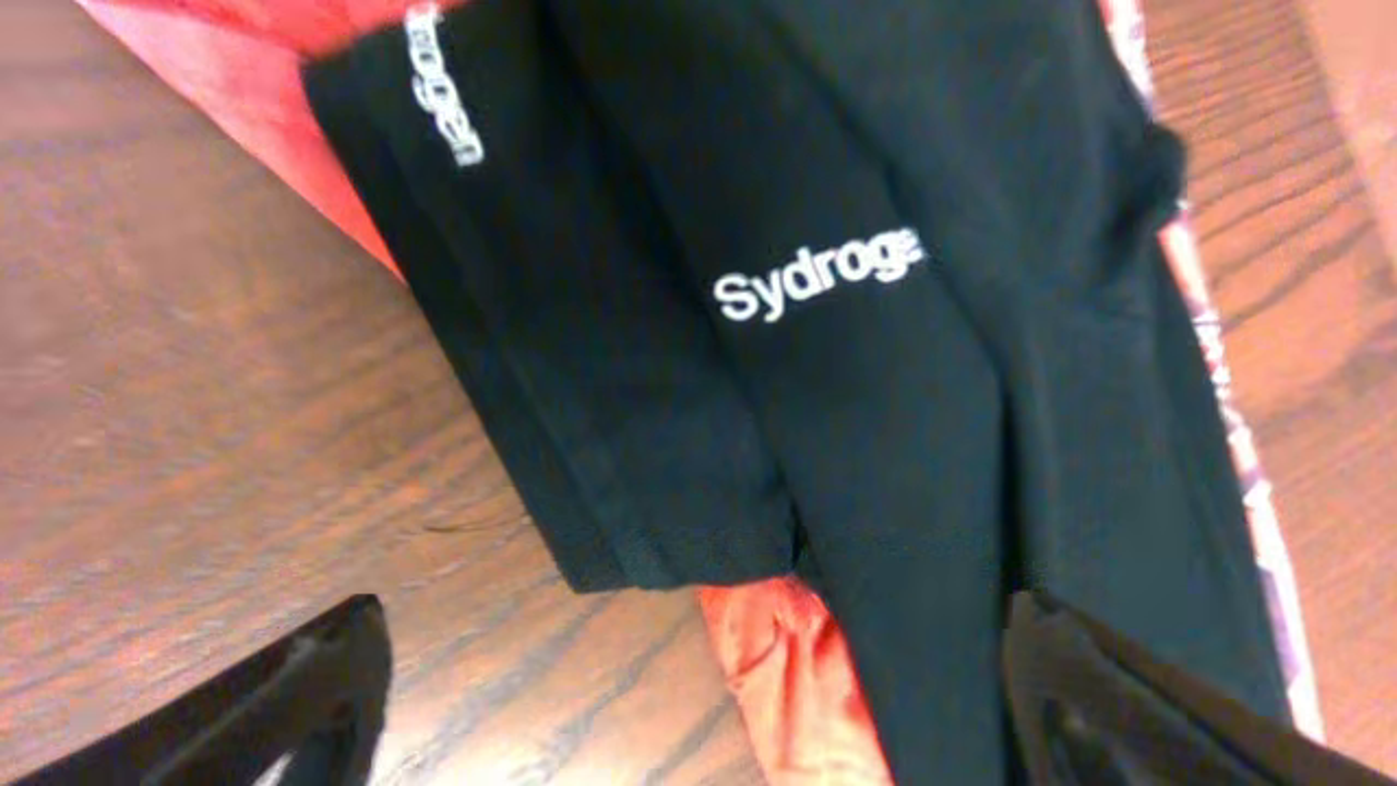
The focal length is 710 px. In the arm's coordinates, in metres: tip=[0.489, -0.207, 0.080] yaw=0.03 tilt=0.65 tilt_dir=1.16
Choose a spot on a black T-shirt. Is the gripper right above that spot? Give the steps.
Black T-shirt: pixel (917, 372)
Where the gripper would land: (588, 579)
Error right in the picture ≈ 0.076 m
Error up in the picture ≈ 0.052 m
Picture right, in the arm's axes = (cos(yaw), sin(yaw)) = (cos(0.03), sin(0.03)) = (1.000, 0.030)
Picture up, in the arm's axes = (-sin(yaw), cos(yaw)) = (-0.030, 1.000)
Move = error right × picture right + error up × picture up = 0.076 × (1.000, 0.030) + 0.052 × (-0.030, 1.000) = (0.074, 0.054) m
Target = tip + move = (0.489, -0.207) + (0.074, 0.054) = (0.563, -0.153) m
Distance to move = √(0.074² + 0.054²) = 0.092 m
Lined up (within 0.02 m)? 0.092 ≥ 0.02, so no
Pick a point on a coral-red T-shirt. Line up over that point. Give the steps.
Coral-red T-shirt: pixel (769, 638)
Where the gripper would land: (588, 579)
Error right in the picture ≈ 0.049 m
Error up in the picture ≈ -0.016 m
Picture right, in the arm's axes = (cos(yaw), sin(yaw)) = (cos(0.03), sin(0.03)) = (1.000, 0.030)
Picture up, in the arm's axes = (-sin(yaw), cos(yaw)) = (-0.030, 1.000)
Move = error right × picture right + error up × picture up = 0.049 × (1.000, 0.030) + (-0.016) × (-0.030, 1.000) = (0.049, -0.015) m
Target = tip + move = (0.489, -0.207) + (0.049, -0.015) = (0.538, -0.222) m
Distance to move = √(0.049² + (-0.015)²) = 0.051 m
Lined up before the move (within 0.02 m)? 0.051 ≥ 0.02, so no
